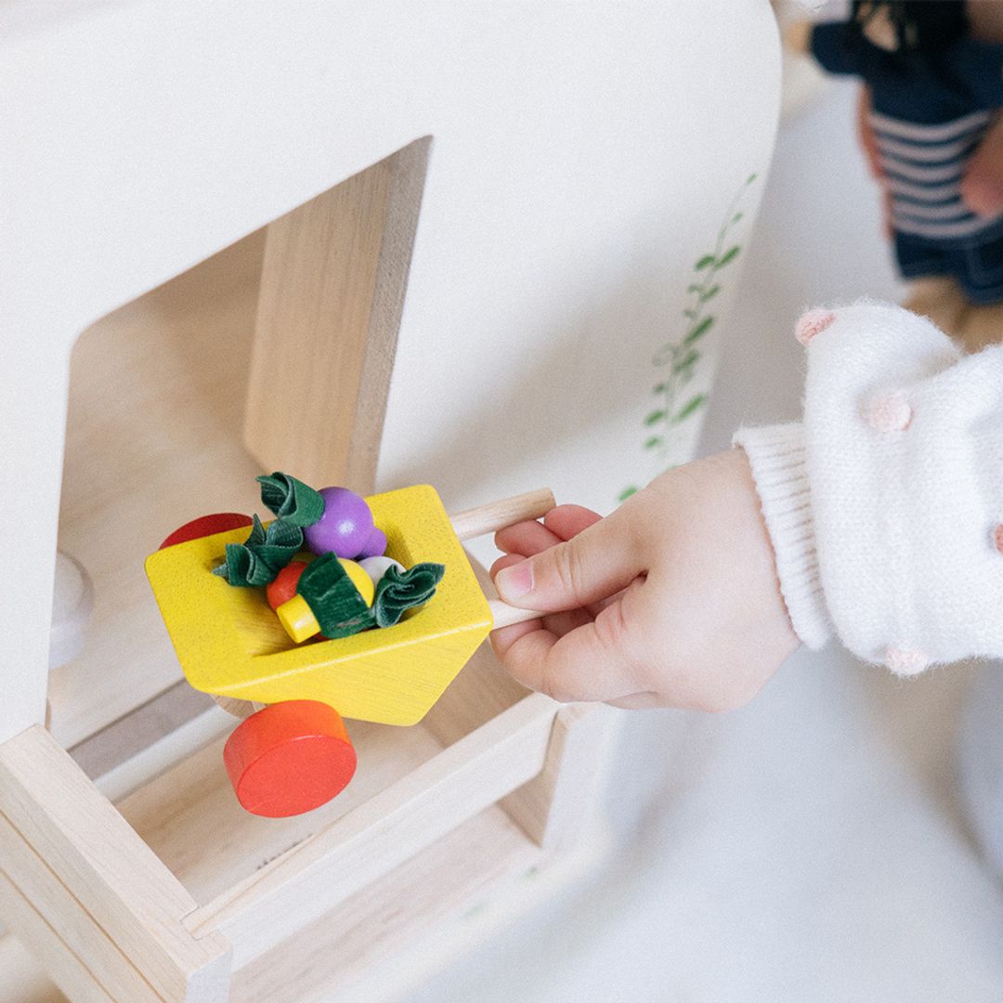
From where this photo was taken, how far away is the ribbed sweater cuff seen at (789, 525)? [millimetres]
469 millimetres.
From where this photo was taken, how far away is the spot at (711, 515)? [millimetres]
470 millimetres.
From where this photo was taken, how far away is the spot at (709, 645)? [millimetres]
470 millimetres.
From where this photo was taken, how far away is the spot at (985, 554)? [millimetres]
453 millimetres.
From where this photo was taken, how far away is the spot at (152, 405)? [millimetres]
606 millimetres.
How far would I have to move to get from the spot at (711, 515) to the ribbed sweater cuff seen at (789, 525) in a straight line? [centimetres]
1.9 centimetres.
